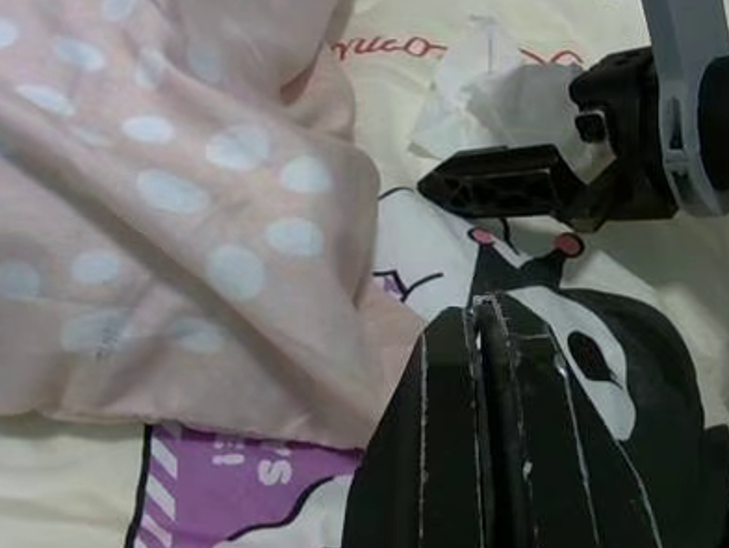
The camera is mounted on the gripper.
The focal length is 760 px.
I'd like the distance from the camera to the point at column 136, row 277.
Options: 196 mm | 390 mm
196 mm
Based on this photo, what's the distance between the point at column 485, row 41 and the point at column 479, row 52? Use millimetres. No need to be exact.
11 mm
Straight-line distance, the point at column 128, row 119 to the crumpled white tissue @ column 496, row 101?
Options: 203 mm | 401 mm
203 mm
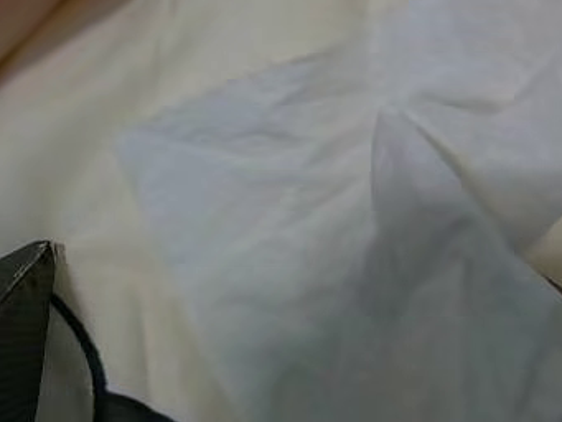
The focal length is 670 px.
I'd like the distance from the camera to the tissue @ column 411, row 284.
Options: 60 mm | 38 mm | 146 mm | 93 mm
93 mm
Based on this photo, what's the distance between the tissue @ column 411, row 284 and the point at column 429, row 261? Use millimetres. No need to be exact.
4 mm
Straight-line distance, the point at column 150, row 333 to the point at column 200, row 213?
Options: 38 mm | 21 mm
21 mm
